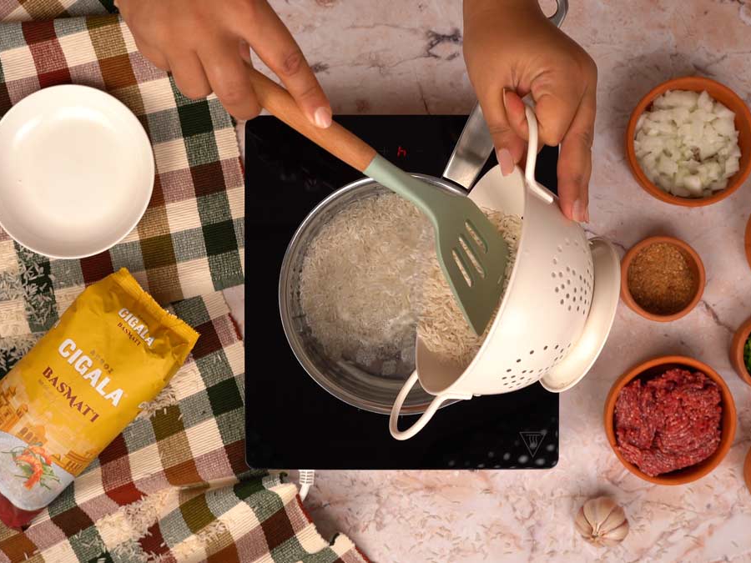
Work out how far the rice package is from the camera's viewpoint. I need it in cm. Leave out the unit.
80.2
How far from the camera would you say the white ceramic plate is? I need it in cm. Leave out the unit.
85.0
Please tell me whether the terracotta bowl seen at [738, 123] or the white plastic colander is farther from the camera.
terracotta bowl
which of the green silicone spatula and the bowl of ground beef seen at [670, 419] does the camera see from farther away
bowl of ground beef
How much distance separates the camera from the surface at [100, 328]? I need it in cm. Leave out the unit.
80.8
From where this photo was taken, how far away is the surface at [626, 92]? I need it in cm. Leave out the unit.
86.8
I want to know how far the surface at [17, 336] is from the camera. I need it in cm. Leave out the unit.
86.4
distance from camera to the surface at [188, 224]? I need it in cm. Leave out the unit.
86.4
